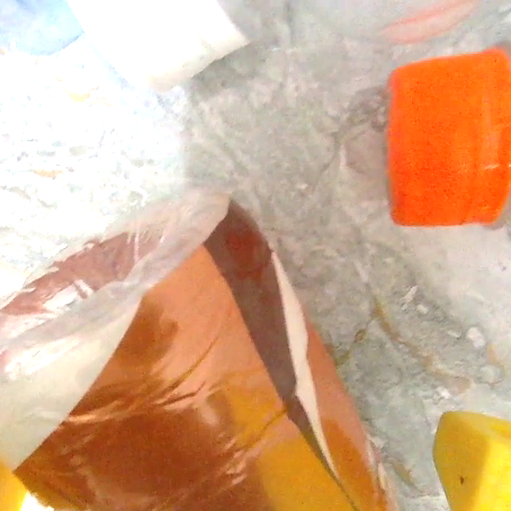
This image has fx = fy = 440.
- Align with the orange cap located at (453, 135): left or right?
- right
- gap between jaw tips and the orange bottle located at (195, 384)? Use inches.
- 1.7 in
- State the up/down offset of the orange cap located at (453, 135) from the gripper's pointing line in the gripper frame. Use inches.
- up by 2.4 in
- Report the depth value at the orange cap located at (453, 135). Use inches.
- 2.8 in
